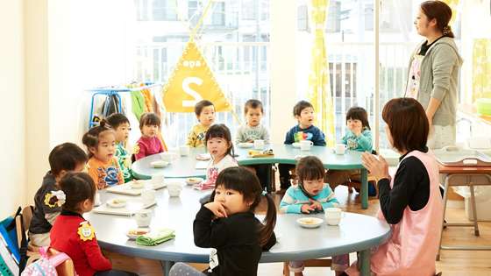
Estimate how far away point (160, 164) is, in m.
5.32
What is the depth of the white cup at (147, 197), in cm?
396.1
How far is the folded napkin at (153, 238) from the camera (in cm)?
321.9
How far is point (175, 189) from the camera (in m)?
4.16
